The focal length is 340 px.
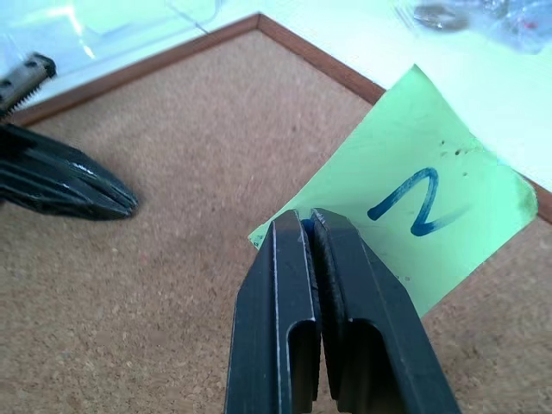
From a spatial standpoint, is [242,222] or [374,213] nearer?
[374,213]

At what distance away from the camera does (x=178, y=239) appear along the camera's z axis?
0.171 meters

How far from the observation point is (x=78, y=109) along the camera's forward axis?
0.235 meters

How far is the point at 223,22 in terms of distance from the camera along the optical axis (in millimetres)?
315

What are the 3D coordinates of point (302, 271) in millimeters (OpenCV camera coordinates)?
(6, 13, 68)

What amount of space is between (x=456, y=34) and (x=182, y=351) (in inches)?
12.88

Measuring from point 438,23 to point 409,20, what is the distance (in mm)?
26

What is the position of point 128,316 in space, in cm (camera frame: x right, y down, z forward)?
(-6.2, 4.8, 14.8)

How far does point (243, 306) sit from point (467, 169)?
8.0 cm

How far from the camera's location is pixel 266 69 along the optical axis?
259mm

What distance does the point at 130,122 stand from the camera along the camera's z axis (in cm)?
22.5

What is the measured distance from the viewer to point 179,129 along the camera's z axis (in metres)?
0.220

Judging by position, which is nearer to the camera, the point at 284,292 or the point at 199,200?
the point at 284,292

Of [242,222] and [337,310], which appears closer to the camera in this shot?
[337,310]

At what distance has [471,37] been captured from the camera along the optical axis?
289 millimetres

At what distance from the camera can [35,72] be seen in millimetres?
164

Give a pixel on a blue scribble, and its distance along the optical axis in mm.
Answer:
(421, 229), 103 mm

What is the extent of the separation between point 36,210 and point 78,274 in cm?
3.8
